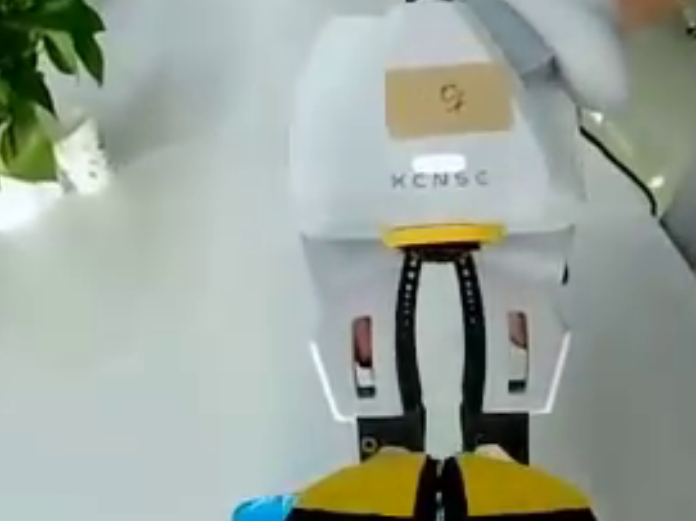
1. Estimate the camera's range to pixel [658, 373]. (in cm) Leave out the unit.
29.1
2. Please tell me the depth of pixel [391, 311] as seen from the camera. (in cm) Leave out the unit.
17.2
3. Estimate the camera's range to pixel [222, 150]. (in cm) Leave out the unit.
56.9
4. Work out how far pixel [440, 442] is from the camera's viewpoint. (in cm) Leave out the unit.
30.3
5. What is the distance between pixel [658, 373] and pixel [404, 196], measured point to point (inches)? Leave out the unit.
10.8
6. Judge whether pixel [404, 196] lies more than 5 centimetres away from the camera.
yes
